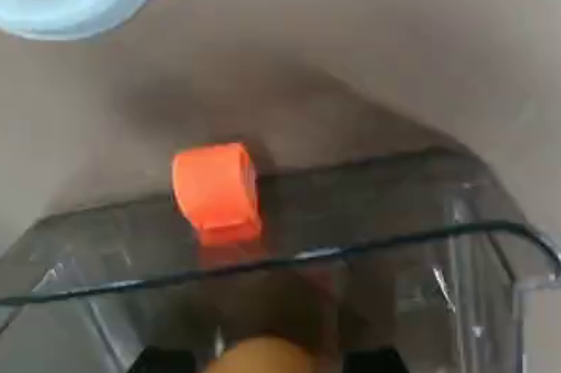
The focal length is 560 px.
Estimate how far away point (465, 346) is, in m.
0.168
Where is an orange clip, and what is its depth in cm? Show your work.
Location: (215, 190)
Edges: (209, 145), (222, 245)
Size in pixels = √((222 − 209)² + (245 − 145)²) = 101 px
Physical size ≈ 2.2 cm
Distance from the camera = focal length × physical size / size in pixels = 560 × 2.2 / 101 = 12.2 cm
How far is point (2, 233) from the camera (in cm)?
15.4
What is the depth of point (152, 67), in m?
0.129
